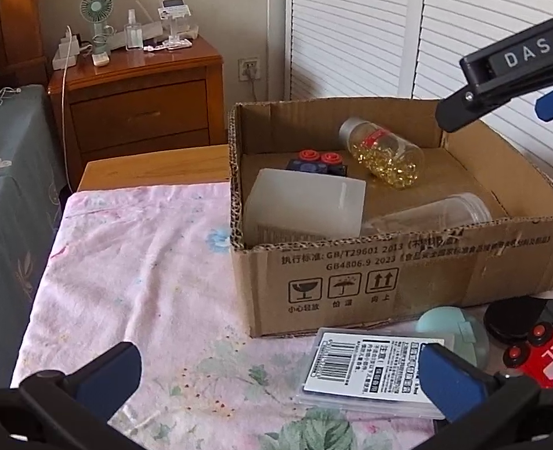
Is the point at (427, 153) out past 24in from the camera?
No
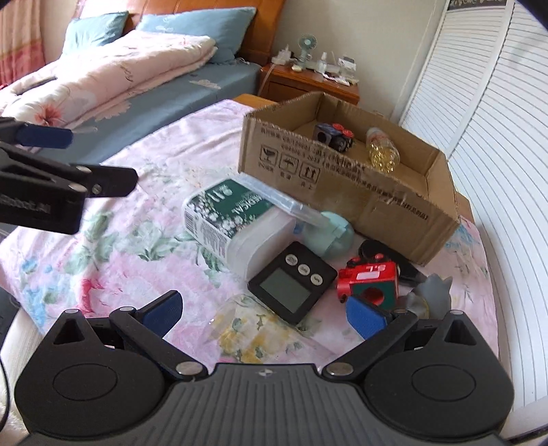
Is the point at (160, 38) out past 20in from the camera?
Yes
